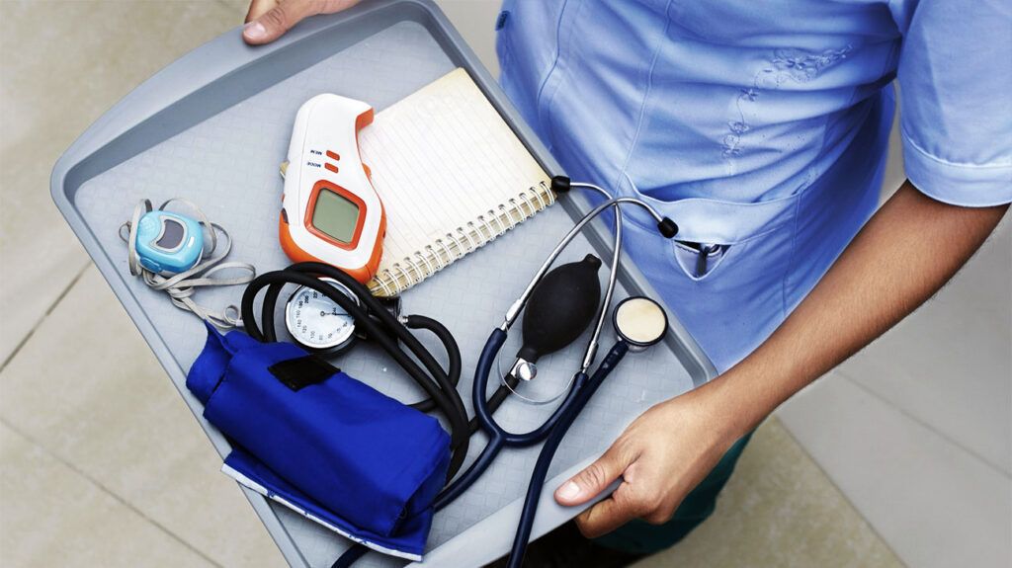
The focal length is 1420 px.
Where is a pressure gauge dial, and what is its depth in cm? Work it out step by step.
Pixel: (320, 319)
Endpoints: (290, 297), (350, 343)
Size in pixels = sqrt((350 - 290)^2 + (343 - 297)^2) = 76 px
True size: about 4.9 cm
Depth = focal length * true size / size in pixels = 1420 * 4.9 / 76 = 91.6 cm
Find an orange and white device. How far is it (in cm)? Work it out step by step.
Pixel: (331, 189)
Endpoints: (323, 94), (339, 268)
Size in pixels = sqrt((339 - 323)^2 + (268 - 94)^2) = 175 px
True size: about 11.5 cm
Depth = focal length * true size / size in pixels = 1420 * 11.5 / 175 = 93.3 cm
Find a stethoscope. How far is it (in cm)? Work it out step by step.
Pixel: (630, 334)
Endpoints: (350, 564), (650, 206)
Size in pixels = sqrt((650 - 350)^2 + (564 - 206)^2) = 467 px
True size: about 29.9 cm
Depth = focal length * true size / size in pixels = 1420 * 29.9 / 467 = 90.9 cm
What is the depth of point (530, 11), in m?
1.07
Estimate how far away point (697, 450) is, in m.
0.90
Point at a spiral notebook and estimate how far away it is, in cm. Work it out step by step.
Pixel: (446, 180)
Endpoints: (409, 287), (475, 85)
Size in pixels = sqrt((475 - 409)^2 + (287 - 85)^2) = 213 px
True size: about 14.6 cm
Depth = focal length * true size / size in pixels = 1420 * 14.6 / 213 = 97.3 cm
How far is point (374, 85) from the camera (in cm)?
101.6
